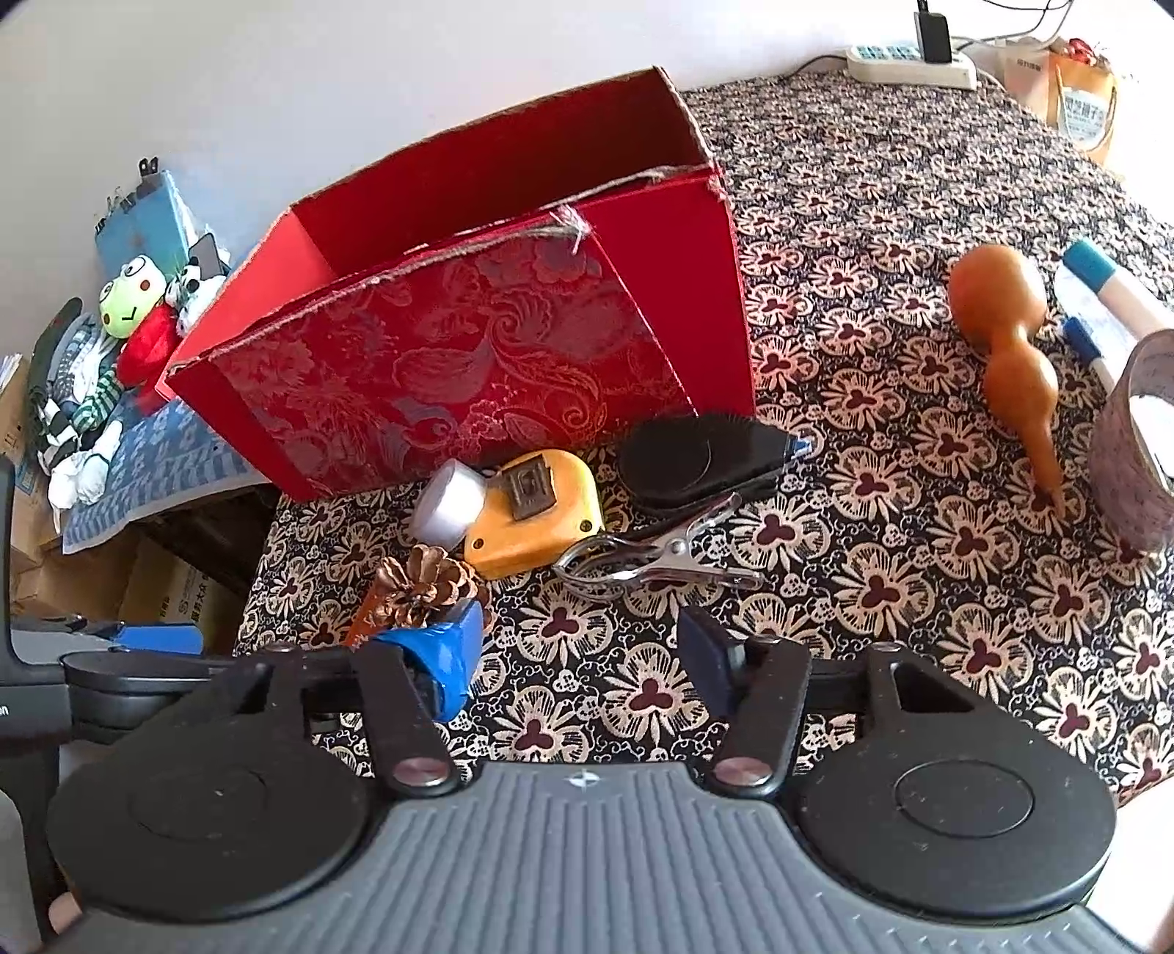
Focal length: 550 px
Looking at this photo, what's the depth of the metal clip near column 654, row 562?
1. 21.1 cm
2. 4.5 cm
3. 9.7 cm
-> 1.
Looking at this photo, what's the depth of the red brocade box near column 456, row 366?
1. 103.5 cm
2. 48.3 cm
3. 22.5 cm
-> 3.
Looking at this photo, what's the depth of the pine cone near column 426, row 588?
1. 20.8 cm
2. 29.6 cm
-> 1.
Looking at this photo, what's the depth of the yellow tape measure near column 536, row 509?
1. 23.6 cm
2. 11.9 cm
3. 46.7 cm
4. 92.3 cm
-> 1.
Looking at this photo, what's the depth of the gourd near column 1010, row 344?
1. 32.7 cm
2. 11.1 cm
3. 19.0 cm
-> 3.
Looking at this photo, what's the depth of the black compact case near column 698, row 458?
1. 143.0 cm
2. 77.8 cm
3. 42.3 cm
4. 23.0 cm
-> 4.
